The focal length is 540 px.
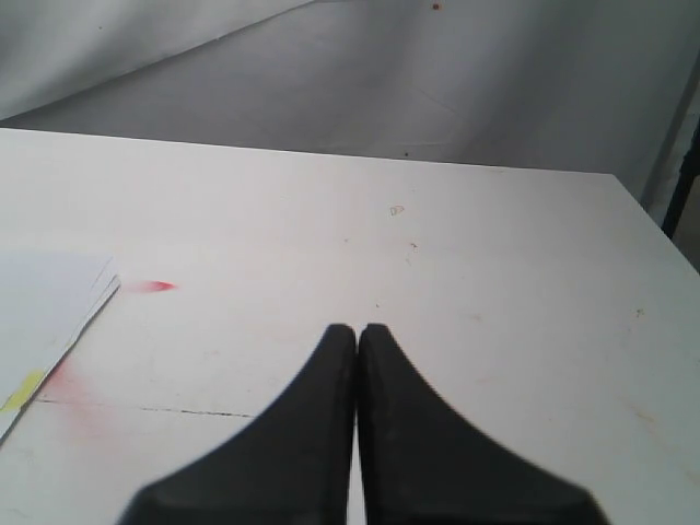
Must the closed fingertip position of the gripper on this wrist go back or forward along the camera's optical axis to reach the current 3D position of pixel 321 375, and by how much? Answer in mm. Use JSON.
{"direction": "back", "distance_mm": 29}

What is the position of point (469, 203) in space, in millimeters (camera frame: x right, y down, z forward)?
(133, -40, 592)

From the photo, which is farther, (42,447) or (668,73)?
(668,73)

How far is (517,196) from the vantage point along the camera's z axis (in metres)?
0.62

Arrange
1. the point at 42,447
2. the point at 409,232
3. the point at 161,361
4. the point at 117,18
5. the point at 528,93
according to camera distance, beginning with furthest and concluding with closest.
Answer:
1. the point at 528,93
2. the point at 117,18
3. the point at 409,232
4. the point at 161,361
5. the point at 42,447

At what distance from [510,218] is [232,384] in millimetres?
350

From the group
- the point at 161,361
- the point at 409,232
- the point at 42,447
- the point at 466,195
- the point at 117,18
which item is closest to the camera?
the point at 42,447

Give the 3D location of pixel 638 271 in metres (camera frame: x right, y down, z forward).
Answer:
(0.265, 0.029, 0.499)

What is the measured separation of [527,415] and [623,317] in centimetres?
15.1

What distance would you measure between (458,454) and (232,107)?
92.1 centimetres

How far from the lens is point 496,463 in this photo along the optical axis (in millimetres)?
64

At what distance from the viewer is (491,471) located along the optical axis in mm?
61

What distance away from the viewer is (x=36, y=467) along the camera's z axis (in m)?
0.29

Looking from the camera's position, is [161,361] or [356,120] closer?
[161,361]

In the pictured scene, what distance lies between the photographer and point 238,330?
39.4 centimetres

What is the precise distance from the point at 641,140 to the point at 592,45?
200 millimetres

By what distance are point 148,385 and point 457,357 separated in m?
0.21

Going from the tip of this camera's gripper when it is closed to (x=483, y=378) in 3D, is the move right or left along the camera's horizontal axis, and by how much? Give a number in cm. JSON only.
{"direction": "right", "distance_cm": 9.1}

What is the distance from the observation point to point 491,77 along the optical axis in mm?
896

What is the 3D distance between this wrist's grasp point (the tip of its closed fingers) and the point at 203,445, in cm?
22.4

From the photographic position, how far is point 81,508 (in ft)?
0.90

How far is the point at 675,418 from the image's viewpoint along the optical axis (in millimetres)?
352

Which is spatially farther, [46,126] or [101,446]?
[46,126]

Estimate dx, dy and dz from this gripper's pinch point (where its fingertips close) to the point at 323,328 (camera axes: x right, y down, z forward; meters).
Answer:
(-0.021, 0.032, 0.281)

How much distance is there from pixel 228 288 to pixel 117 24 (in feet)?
1.98

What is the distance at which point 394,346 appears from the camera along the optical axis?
10.3 centimetres

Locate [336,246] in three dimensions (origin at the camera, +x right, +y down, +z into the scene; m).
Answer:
(-0.012, 0.006, 0.499)
